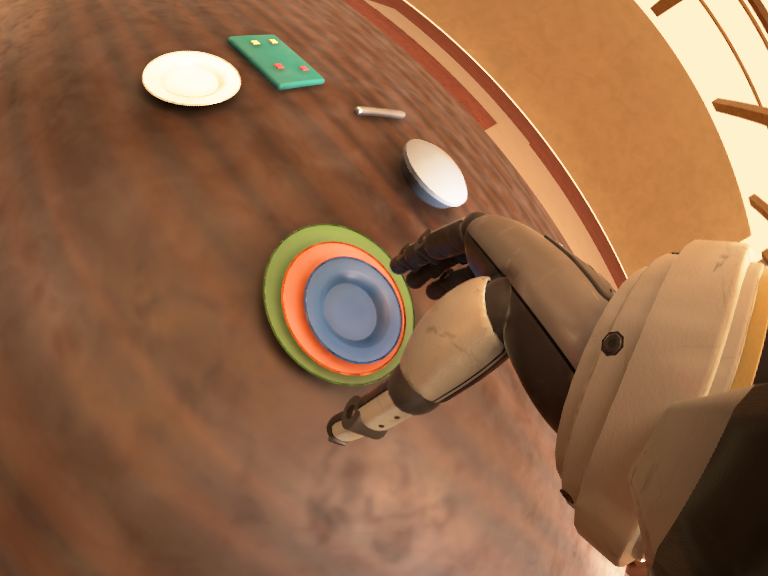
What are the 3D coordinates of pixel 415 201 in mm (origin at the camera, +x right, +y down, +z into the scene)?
(35, -96, 334)

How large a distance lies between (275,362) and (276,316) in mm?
29

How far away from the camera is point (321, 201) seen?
252mm

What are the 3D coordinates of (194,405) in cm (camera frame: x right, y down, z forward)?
(-10.4, 6.4, 14.0)

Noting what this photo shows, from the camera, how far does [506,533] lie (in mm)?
226

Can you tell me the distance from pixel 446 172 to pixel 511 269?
0.271 metres

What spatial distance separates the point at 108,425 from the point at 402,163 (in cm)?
33.6

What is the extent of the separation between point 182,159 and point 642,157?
881.8 centimetres

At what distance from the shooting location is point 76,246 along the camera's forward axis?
121 millimetres

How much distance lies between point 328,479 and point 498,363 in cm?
14.8

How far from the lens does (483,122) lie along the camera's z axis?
3.354 meters

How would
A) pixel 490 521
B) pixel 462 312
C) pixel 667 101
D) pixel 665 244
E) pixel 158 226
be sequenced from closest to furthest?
pixel 462 312 < pixel 158 226 < pixel 490 521 < pixel 667 101 < pixel 665 244

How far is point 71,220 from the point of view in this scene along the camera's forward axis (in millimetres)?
121

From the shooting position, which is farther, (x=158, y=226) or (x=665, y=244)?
(x=665, y=244)

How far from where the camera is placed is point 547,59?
5.232m

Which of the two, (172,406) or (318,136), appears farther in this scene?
(318,136)

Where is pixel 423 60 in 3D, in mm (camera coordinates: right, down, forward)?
(504, -2902, 3211)

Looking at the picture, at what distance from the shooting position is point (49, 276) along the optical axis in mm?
105

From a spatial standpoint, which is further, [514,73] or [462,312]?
[514,73]

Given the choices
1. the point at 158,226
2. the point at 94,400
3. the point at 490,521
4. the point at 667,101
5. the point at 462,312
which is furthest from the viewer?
the point at 667,101

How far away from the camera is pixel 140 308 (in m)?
0.139

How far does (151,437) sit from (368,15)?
4717mm

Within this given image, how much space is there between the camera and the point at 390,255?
0.907 feet
